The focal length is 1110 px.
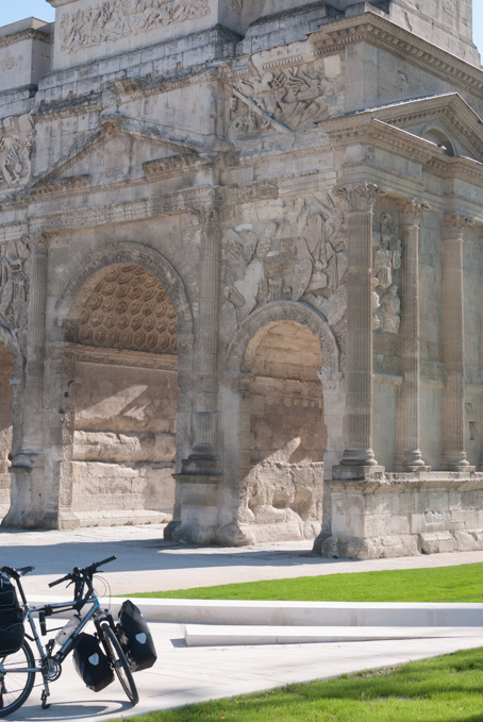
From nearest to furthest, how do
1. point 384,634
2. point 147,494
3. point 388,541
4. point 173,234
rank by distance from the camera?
point 384,634 < point 388,541 < point 173,234 < point 147,494

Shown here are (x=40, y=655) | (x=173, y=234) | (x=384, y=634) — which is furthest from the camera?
(x=173, y=234)

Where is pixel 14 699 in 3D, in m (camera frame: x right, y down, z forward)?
(-1.55, 2.30, 7.62)

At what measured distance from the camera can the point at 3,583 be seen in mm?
7275

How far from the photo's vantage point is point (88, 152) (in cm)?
2310

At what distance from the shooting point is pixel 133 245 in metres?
22.2

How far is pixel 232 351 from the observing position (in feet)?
67.0

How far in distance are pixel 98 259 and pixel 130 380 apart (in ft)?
11.1

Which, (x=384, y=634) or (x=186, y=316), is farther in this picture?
(x=186, y=316)

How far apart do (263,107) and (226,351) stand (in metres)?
4.57

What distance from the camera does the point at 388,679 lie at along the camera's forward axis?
8466 mm

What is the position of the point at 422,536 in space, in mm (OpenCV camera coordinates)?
(3111, 3007, 19327)

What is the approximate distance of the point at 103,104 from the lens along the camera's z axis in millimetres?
22798

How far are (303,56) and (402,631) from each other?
1188 centimetres

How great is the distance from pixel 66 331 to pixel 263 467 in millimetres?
5552

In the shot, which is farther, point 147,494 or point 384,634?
point 147,494

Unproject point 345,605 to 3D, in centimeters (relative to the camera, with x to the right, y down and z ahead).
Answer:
(104, 246, 1133)

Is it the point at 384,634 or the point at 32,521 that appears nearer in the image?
the point at 384,634

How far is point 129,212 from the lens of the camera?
876 inches

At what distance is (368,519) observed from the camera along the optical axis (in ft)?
59.0

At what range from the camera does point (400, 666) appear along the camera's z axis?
9.13 metres

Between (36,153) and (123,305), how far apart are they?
392cm

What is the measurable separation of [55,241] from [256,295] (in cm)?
592
